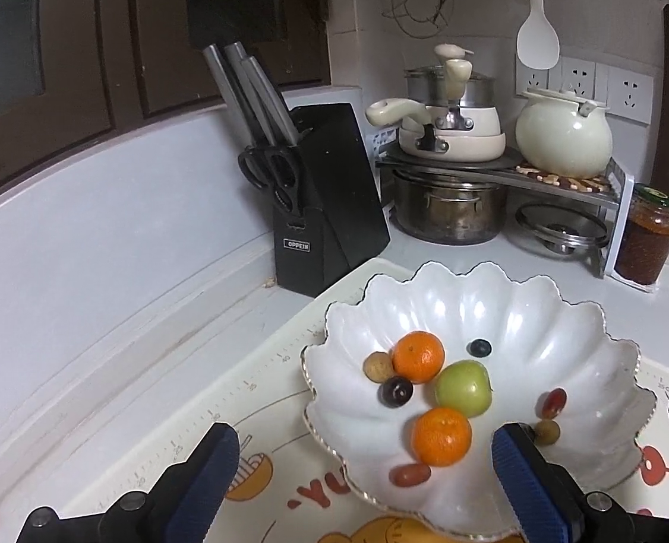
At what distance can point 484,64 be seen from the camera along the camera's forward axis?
57.4 centimetres

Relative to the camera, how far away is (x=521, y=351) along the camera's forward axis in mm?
328

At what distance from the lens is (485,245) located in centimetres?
56.5

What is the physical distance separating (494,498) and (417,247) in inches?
16.61

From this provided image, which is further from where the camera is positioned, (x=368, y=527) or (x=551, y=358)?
(x=551, y=358)

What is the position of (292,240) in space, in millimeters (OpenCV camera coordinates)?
(-53, -39, 458)

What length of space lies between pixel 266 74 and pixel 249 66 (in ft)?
0.064

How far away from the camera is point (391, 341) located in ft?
1.131

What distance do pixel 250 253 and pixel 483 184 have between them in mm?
354

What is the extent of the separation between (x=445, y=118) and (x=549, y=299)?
0.309 m

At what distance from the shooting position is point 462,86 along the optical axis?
1.395 feet

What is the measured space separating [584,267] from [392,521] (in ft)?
1.589

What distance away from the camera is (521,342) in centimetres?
33.4

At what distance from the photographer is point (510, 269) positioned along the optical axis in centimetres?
49.3

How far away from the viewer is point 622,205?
376mm

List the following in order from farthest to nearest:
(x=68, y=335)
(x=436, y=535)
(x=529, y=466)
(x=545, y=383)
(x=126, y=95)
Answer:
1. (x=126, y=95)
2. (x=68, y=335)
3. (x=545, y=383)
4. (x=436, y=535)
5. (x=529, y=466)

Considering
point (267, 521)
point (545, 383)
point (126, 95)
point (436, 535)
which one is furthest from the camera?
point (126, 95)

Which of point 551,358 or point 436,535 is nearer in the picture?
point 436,535

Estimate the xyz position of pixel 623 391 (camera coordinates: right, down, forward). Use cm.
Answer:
(23.8, 9.0, 21.9)

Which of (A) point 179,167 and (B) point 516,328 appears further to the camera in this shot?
(A) point 179,167

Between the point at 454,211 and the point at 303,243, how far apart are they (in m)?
0.243

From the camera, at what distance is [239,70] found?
0.311 meters

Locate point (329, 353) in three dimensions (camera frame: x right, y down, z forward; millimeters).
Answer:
(-5, 68, 298)
